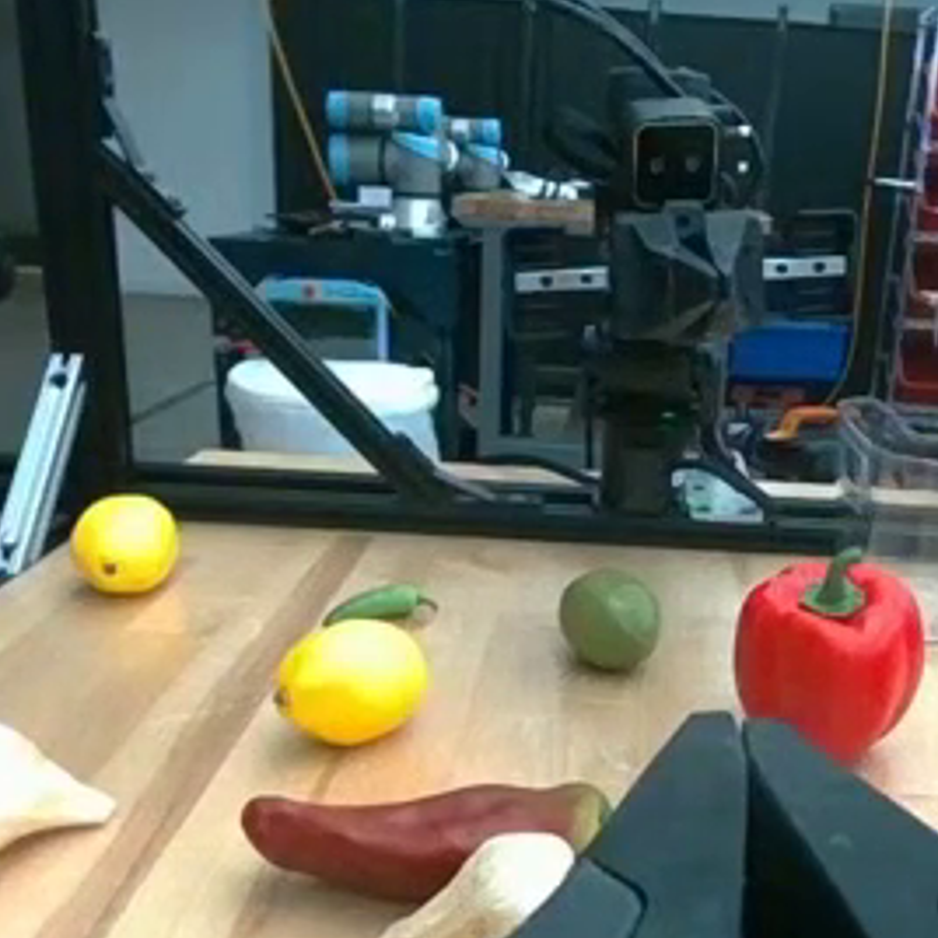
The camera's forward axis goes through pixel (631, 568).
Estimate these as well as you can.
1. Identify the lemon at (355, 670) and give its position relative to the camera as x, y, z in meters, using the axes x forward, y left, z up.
[0.468, 0.118, -0.042]
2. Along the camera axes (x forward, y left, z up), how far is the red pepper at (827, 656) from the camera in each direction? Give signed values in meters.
[0.466, -0.076, -0.036]
